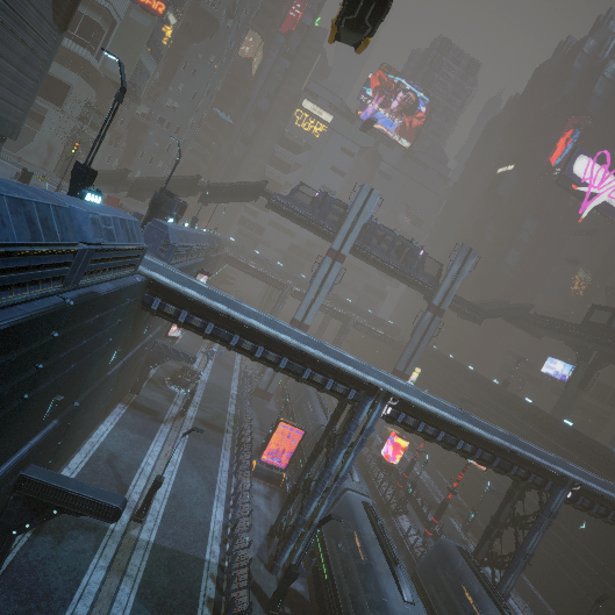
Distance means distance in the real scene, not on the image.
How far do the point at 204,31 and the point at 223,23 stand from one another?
10.8 ft

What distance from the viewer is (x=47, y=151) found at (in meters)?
38.6

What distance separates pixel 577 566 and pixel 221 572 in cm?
3081

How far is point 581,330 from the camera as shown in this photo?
41.1 meters

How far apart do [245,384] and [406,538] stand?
859 inches

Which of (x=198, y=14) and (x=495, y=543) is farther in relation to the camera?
(x=198, y=14)

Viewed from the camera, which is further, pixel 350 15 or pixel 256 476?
pixel 256 476

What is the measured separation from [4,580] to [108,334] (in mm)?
9803

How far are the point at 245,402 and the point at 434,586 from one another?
73.0 feet

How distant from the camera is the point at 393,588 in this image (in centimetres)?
1845

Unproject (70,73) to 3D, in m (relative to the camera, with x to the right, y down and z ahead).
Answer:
(-23.92, -23.58, 37.20)

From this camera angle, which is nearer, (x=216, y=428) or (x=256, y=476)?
(x=256, y=476)

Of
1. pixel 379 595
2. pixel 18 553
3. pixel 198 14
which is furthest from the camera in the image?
pixel 198 14

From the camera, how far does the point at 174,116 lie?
2261 inches

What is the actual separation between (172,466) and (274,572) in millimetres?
9209

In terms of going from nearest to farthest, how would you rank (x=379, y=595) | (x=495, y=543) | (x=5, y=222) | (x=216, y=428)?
(x=5, y=222)
(x=379, y=595)
(x=216, y=428)
(x=495, y=543)

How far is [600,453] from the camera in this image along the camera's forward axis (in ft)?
112

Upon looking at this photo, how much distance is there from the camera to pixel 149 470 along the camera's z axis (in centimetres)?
2358

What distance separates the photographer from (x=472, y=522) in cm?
3729

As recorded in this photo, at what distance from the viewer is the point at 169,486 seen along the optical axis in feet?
75.7

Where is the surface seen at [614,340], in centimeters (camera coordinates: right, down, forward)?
(3121, 329, 3761)

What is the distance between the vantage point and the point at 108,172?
38.7m

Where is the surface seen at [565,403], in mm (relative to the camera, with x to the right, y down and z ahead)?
(29534, 11018, 42562)
